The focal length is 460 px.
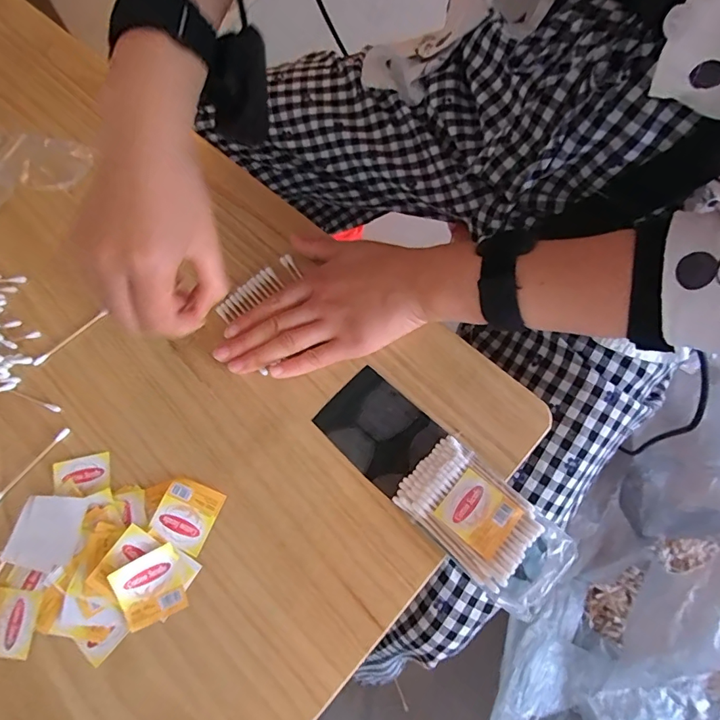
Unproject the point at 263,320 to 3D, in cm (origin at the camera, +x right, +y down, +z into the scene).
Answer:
(-7.3, -3.0, 34.5)

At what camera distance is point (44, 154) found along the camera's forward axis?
441 mm

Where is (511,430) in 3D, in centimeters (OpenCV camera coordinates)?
(10.8, 5.0, 32.5)

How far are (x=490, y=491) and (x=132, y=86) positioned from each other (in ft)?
1.058

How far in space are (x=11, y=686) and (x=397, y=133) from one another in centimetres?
50.6

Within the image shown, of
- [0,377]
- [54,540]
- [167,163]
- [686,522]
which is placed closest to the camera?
[167,163]

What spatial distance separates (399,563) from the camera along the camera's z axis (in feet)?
0.978

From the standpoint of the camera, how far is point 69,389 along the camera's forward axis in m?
0.356

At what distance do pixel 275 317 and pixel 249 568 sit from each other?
0.573 ft

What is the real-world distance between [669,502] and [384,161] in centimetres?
54.0

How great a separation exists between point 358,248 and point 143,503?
0.241m

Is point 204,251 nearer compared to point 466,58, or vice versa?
point 204,251

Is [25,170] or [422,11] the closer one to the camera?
[25,170]

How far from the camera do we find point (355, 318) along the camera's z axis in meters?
0.332

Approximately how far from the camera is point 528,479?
339 mm

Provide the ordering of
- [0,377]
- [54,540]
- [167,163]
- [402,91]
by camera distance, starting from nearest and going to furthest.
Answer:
[167,163]
[54,540]
[0,377]
[402,91]

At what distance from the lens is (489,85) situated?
0.365 meters

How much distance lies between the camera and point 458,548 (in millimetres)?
287

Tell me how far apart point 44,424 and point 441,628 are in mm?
334

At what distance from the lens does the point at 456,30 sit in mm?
376

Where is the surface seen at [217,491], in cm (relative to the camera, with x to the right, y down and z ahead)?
(-10.0, 9.1, 31.8)

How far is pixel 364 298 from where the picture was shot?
0.331 meters

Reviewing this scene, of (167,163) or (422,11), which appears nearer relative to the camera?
(167,163)
